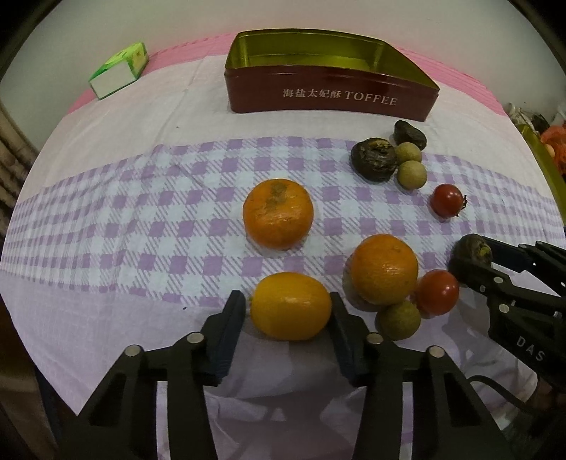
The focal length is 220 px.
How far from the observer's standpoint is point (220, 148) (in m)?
0.17

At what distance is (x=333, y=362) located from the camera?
4.44 inches

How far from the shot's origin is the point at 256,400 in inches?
4.07

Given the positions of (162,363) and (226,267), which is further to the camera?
(226,267)

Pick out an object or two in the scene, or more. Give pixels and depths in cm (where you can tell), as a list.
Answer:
- open red toffee tin (333, 96): 17.4 cm
- small yellow-orange citrus (290, 306): 9.6 cm
- mandarin (384, 269): 10.1 cm
- green tissue box (119, 71)
- longan (398, 320): 10.3 cm
- cherry tomato (437, 292): 10.4 cm

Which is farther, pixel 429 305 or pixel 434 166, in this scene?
pixel 434 166

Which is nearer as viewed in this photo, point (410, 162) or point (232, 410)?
point (232, 410)

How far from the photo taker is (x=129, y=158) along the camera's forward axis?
17.1 centimetres

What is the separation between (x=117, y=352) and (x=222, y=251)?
113mm

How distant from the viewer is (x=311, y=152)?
0.551 ft

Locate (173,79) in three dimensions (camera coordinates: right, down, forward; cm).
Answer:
(-16.8, -24.3, 23.4)

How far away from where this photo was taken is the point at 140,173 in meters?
0.16

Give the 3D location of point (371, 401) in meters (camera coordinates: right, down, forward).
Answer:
(0.026, 0.047, 0.047)

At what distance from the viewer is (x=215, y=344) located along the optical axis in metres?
0.07

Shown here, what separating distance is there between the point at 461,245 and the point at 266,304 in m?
0.14

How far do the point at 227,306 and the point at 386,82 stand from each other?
0.23 meters

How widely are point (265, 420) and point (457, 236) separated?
201 mm

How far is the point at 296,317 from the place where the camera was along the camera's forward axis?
95 mm
